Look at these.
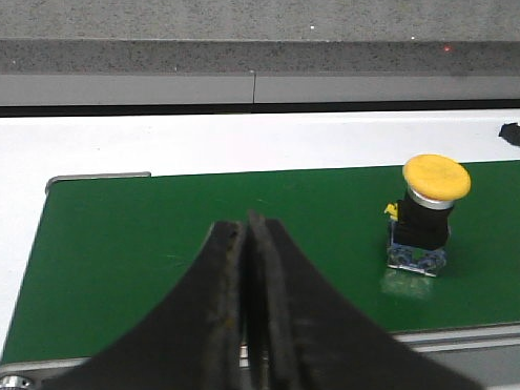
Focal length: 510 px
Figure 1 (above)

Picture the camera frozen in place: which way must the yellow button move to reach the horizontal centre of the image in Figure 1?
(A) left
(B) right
(A) left
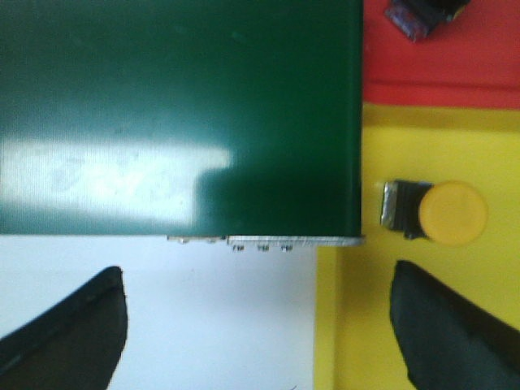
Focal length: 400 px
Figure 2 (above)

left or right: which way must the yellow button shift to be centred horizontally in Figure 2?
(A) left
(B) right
(A) left
